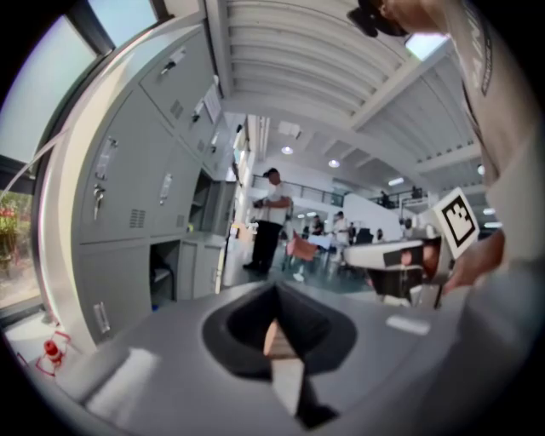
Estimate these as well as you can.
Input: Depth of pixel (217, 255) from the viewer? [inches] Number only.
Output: 28.7
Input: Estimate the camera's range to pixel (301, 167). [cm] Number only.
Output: 649.6
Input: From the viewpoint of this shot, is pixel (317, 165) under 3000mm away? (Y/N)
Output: N.
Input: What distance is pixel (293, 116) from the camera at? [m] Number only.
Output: 1.536
